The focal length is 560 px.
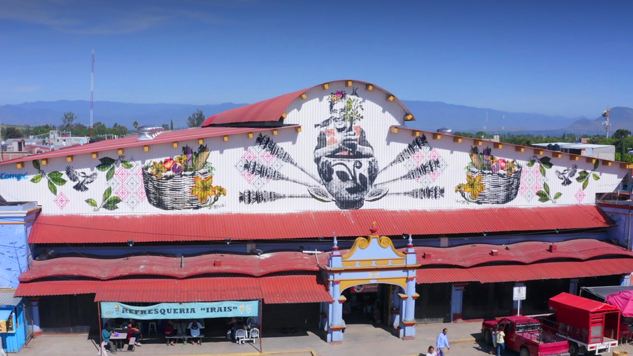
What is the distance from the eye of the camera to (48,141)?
7566 centimetres

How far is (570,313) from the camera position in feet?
73.9

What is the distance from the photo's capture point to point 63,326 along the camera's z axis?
2331cm

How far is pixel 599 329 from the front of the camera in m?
22.0

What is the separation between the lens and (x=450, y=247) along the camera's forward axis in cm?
2750

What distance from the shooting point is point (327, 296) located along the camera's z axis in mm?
22916

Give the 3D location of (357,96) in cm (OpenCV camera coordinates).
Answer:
(199, -398, 2735)

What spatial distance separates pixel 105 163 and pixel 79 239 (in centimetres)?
349

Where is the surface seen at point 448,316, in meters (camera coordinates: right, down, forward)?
(6.26, 6.55, 26.56)

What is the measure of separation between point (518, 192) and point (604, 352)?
359 inches

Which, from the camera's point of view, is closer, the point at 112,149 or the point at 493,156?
the point at 112,149

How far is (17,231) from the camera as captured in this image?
2225cm

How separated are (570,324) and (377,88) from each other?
44.3ft

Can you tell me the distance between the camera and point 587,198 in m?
30.8

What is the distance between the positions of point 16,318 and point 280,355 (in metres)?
10.3

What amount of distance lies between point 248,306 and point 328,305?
3486 millimetres

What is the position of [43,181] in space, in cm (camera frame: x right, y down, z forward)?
(-1180, 17, 2405)

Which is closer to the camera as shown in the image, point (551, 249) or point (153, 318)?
point (153, 318)

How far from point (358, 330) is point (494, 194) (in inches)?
406

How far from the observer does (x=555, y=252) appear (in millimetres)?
26962
